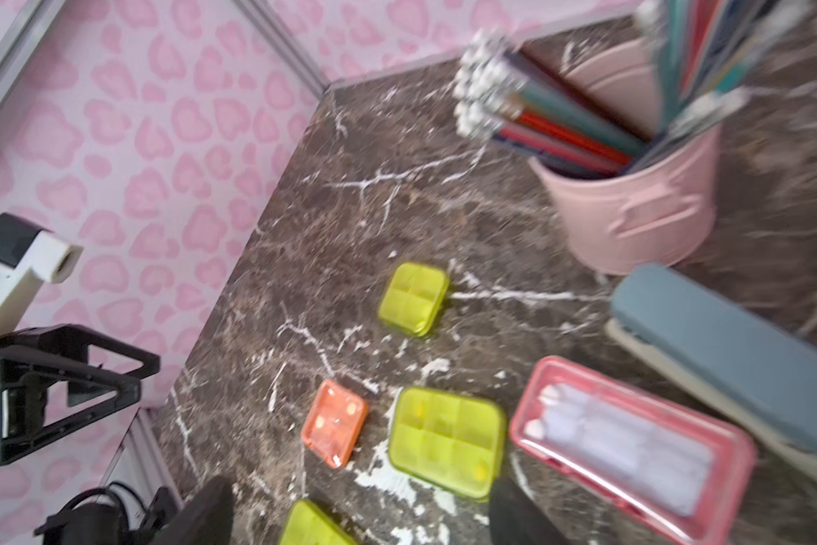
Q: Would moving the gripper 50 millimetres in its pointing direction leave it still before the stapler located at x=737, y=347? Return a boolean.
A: True
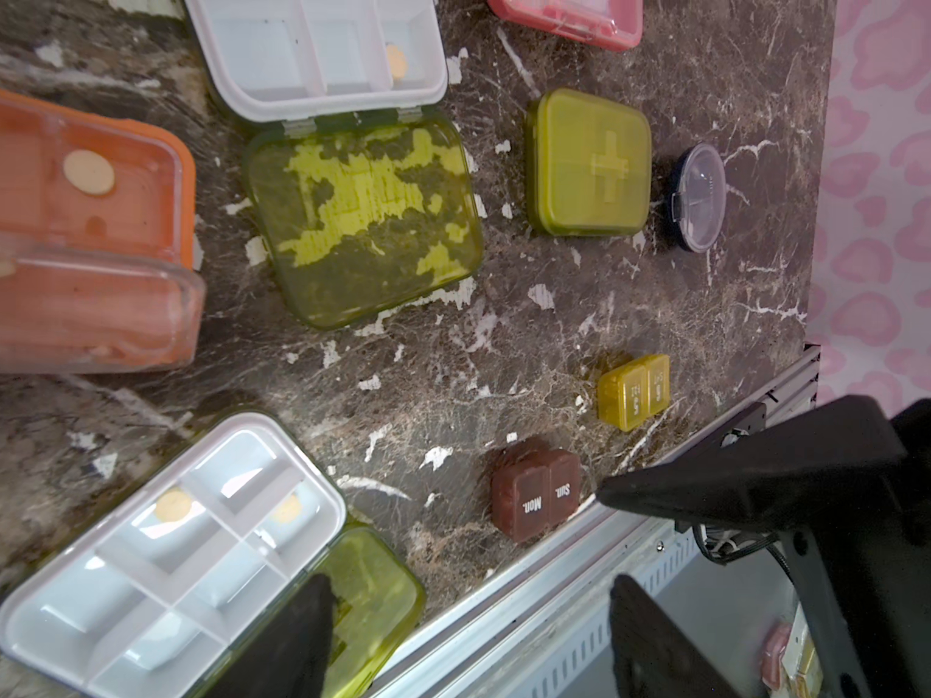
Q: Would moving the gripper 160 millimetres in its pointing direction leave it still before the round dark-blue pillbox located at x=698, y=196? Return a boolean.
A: True
